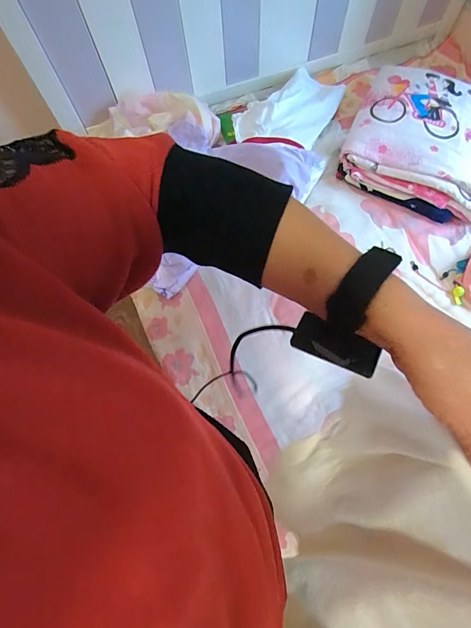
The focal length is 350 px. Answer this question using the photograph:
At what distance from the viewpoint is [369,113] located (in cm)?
107.2

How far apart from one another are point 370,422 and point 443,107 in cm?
117.6

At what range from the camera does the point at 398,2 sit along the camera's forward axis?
1157 millimetres

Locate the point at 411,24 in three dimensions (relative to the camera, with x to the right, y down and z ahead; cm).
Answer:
(69.0, -113.2, 124.8)

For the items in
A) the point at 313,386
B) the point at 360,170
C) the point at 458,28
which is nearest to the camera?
the point at 313,386

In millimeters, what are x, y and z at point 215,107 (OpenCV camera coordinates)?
(-65, -745, 1234)

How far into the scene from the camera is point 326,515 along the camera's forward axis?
1.521 ft

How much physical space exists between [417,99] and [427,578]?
130.6cm

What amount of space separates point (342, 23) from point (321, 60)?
0.436 ft

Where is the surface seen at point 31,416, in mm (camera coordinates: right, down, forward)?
(-89, 44, 168)

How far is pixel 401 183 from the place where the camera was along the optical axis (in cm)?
102.3

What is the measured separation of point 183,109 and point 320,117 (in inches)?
18.11

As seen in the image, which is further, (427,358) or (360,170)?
(360,170)

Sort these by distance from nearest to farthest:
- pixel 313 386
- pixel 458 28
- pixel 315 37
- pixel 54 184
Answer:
pixel 54 184, pixel 313 386, pixel 315 37, pixel 458 28

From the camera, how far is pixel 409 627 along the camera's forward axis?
248 millimetres

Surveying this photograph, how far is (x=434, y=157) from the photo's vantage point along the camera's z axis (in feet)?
3.225

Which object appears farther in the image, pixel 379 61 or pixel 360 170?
pixel 379 61

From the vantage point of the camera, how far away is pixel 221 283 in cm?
96.3

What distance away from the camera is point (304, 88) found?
1.206m

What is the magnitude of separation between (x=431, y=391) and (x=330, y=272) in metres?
0.094

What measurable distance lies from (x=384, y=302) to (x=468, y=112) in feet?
4.231

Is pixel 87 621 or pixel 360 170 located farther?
pixel 360 170

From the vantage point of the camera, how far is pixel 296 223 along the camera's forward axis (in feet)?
0.777
